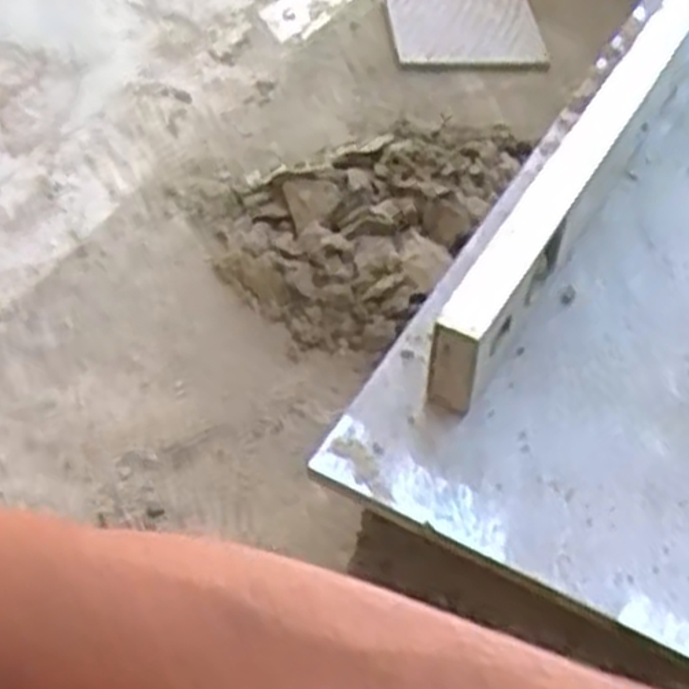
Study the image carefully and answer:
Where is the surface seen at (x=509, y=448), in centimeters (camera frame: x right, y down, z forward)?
(7.0, 4.3, 46.6)

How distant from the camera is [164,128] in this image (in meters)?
1.18

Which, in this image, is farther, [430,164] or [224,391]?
[430,164]

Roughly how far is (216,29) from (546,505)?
3.347 ft

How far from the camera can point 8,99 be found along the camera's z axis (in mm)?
1195

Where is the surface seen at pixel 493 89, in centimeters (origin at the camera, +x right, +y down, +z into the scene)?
(13.8, -23.7, 100.3)

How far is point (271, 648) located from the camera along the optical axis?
25.2cm

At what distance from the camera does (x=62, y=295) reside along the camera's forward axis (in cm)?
79.6

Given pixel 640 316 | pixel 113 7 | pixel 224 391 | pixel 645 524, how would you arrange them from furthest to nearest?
pixel 113 7 → pixel 224 391 → pixel 640 316 → pixel 645 524

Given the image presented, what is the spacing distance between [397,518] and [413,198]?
42.0cm

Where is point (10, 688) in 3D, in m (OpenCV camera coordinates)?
(-0.074, 0.076, 0.247)

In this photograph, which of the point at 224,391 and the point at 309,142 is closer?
the point at 224,391

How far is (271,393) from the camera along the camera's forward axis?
30.28 inches

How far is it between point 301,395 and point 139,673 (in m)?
0.52

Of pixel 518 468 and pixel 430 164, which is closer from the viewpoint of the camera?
pixel 518 468

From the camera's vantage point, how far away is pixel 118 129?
1.18 m

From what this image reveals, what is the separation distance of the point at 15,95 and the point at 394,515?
0.90m

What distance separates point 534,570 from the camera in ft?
1.43

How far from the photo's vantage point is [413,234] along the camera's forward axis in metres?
0.81

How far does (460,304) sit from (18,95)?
878mm

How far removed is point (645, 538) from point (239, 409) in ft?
1.23

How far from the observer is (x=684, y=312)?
52.6 centimetres

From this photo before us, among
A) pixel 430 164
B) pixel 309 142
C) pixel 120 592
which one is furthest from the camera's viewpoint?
pixel 309 142
